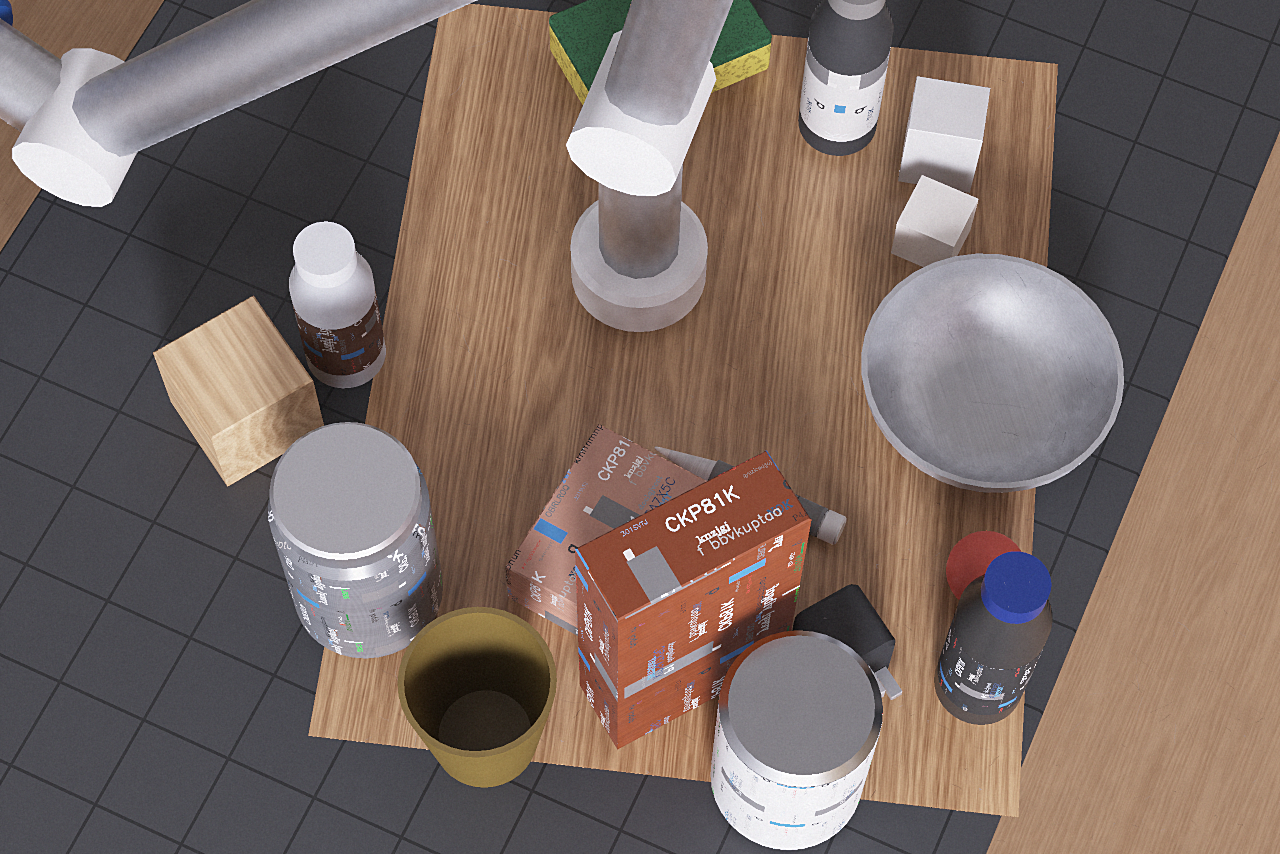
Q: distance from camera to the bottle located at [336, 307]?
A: 1.23 metres
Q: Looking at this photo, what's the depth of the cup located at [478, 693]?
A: 1.23 metres
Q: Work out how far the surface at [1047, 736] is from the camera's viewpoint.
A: 2.22 metres
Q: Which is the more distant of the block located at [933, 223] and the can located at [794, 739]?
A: the block
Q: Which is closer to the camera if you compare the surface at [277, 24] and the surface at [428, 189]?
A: the surface at [277, 24]
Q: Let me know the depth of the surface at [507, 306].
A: 1.33 metres
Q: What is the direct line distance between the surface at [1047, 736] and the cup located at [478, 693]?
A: 1.09 metres
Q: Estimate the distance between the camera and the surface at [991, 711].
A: 1.21 metres
